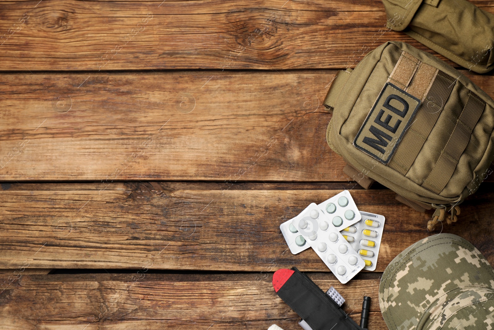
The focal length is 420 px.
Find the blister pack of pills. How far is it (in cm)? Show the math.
Location: (333, 211)
Edge pixels: (285, 240), (354, 203)
Apparent span = √((354 - 285)² + (240 - 203)²) = 78 px
Actual span ≈ 10.6 cm
Distance = focal length × actual span / apparent span = 420 × 10.6 / 78 = 57.1 cm
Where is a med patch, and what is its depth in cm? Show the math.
Location: (387, 123)
Edge pixels: (370, 155), (403, 90)
Apparent span = √((403 - 370)² + (155 - 90)²) = 73 px
Actual span ≈ 8.5 cm
Distance = focal length × actual span / apparent span = 420 × 8.5 / 73 = 48.9 cm
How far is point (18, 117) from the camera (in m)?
0.608
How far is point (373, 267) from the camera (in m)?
0.562
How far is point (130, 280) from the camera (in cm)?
58.0
